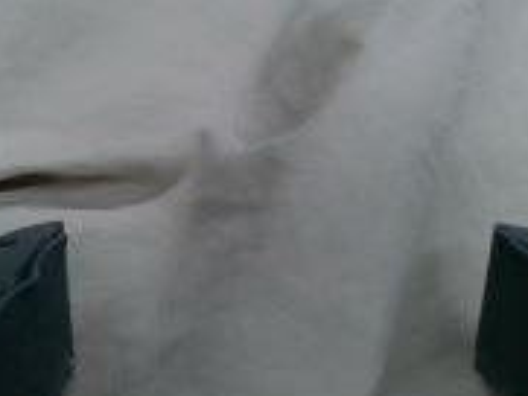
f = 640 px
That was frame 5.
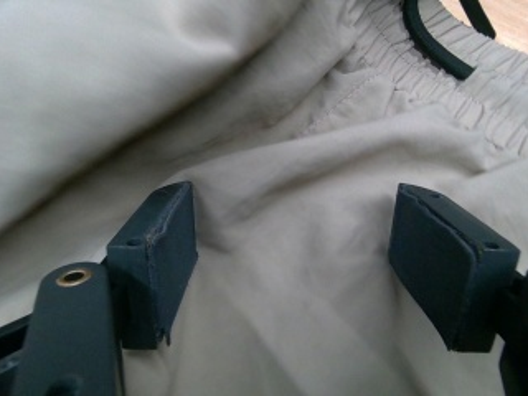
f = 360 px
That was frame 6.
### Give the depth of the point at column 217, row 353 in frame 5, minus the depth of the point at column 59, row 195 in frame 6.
-0.026 meters

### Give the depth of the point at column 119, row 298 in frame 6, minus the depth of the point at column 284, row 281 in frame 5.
-0.028 meters

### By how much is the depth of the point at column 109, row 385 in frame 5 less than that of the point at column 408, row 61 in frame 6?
0.079 meters

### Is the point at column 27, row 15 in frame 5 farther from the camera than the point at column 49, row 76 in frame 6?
Yes

